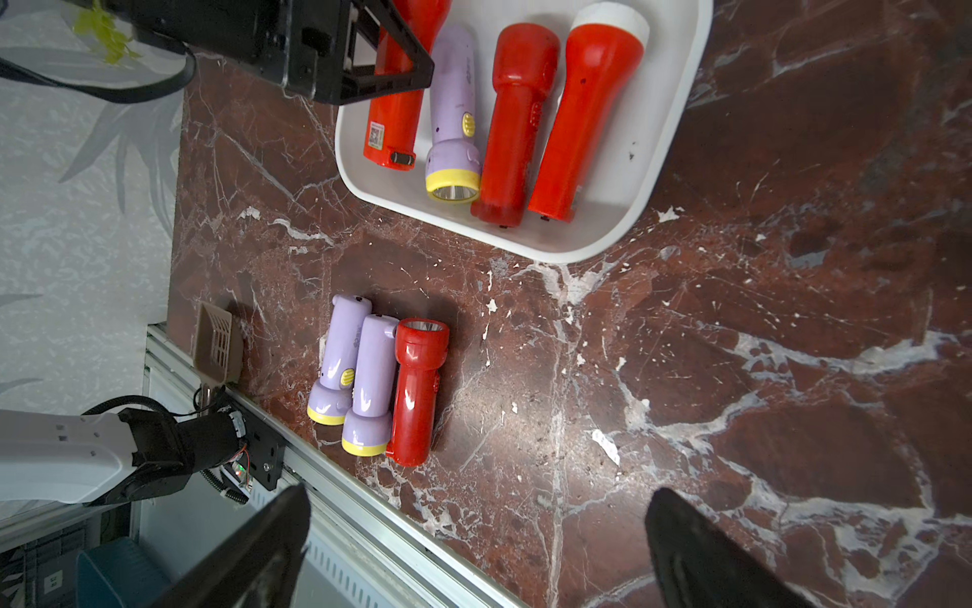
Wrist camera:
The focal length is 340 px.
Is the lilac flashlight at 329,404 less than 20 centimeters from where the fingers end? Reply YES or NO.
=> NO.
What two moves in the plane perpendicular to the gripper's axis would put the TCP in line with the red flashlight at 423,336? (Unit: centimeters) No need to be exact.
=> Aligning the claw with the red flashlight at 423,336 in the gripper's own frame takes 4 centimeters left and 6 centimeters down.
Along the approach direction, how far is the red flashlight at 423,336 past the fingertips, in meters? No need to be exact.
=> It's 0.18 meters.
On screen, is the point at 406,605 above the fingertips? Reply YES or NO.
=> NO.
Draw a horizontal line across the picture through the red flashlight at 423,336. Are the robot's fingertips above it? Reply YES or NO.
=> NO.
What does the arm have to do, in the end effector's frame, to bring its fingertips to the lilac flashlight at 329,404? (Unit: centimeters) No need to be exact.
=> The fingertips will meet the lilac flashlight at 329,404 after a gripper-frame move of 14 centimeters left, 14 centimeters down and 20 centimeters forward.
